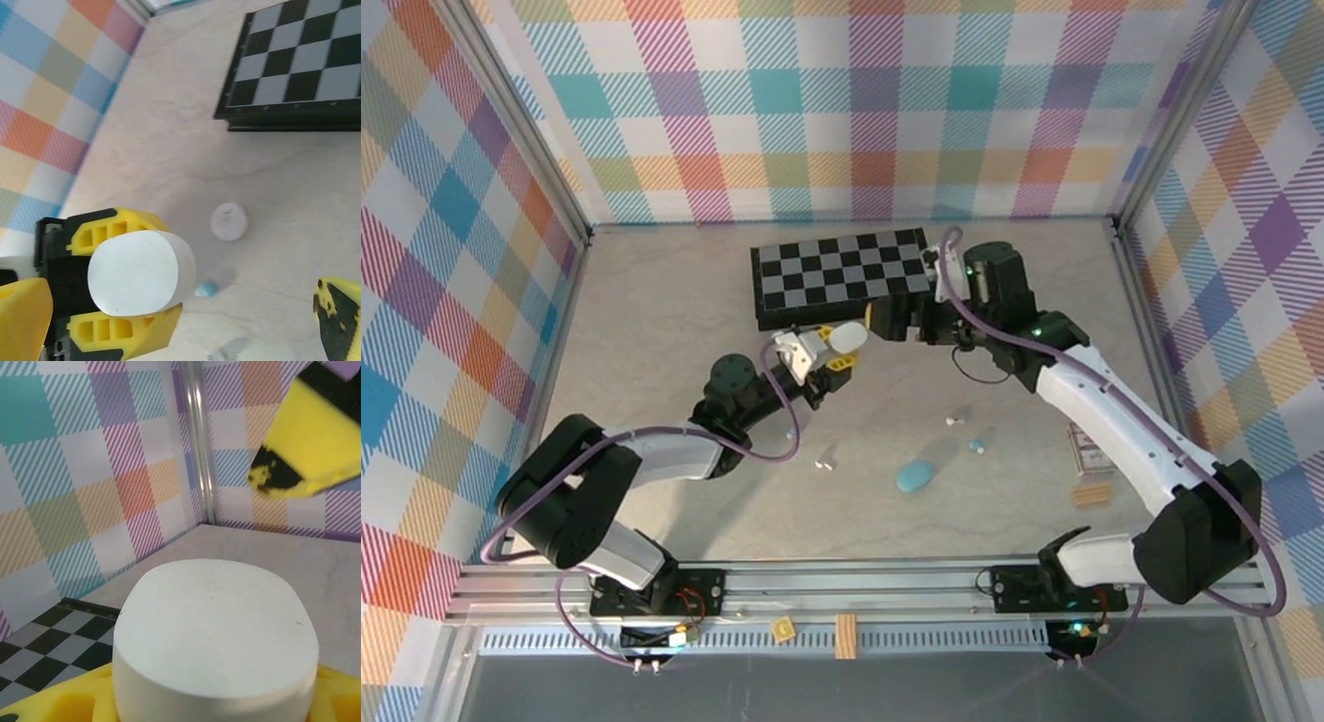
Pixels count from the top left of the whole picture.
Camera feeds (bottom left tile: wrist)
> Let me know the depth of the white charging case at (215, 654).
5.3 cm
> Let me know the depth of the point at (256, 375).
67.9 cm
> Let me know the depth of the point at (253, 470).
15.5 cm
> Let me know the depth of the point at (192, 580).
7.6 cm
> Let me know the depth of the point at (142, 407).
68.5 cm
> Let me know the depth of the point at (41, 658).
38.0 cm
